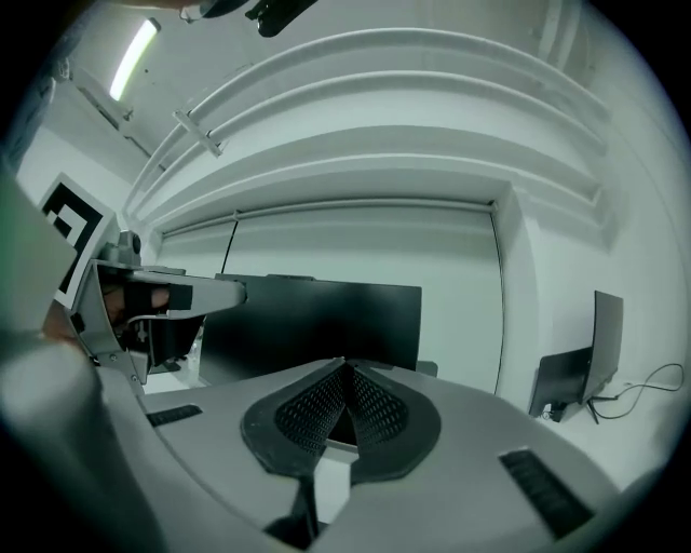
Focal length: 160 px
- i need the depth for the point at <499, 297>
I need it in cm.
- around 61.6cm
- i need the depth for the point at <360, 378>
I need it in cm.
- around 9.0cm
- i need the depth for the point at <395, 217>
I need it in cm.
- around 82.1cm
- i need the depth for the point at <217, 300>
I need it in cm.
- around 12.0cm
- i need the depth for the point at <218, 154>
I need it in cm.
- around 72.9cm
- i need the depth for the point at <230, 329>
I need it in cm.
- around 33.1cm
